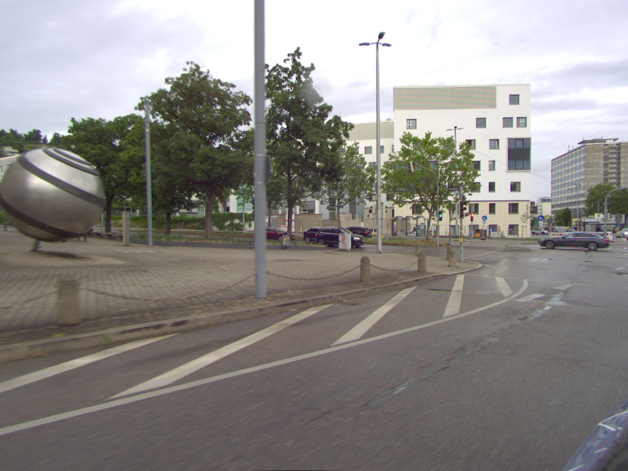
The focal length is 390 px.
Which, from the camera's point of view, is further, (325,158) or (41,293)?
(325,158)

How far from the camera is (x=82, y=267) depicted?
11271mm

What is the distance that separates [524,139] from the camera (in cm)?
7074

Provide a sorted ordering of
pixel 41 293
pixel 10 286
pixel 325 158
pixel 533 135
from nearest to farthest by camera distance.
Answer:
pixel 41 293 < pixel 10 286 < pixel 325 158 < pixel 533 135

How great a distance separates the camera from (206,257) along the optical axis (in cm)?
1593

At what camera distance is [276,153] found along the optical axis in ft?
89.2

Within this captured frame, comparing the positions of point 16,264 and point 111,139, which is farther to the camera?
point 111,139

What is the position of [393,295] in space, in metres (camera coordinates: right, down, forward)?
(1.88, 1.39, 9.43)

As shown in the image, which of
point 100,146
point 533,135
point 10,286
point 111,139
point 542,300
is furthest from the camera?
point 533,135

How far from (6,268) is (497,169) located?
73.9m

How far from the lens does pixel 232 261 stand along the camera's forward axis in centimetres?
1471

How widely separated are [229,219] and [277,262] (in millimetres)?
50812

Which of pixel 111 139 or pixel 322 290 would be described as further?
pixel 111 139

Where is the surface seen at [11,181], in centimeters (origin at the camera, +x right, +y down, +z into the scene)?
(-902, -154, 1125)

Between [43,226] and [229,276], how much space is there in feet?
20.5

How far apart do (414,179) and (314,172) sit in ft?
48.9

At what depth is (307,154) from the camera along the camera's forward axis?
2627cm

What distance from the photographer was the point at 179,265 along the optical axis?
12.5m

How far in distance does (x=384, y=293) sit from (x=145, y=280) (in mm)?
5918

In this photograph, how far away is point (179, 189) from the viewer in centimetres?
2806

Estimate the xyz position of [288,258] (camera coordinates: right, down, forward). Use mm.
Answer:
(-1162, 957, 17227)

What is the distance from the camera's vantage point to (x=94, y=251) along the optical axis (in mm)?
16194

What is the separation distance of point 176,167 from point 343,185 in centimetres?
1914
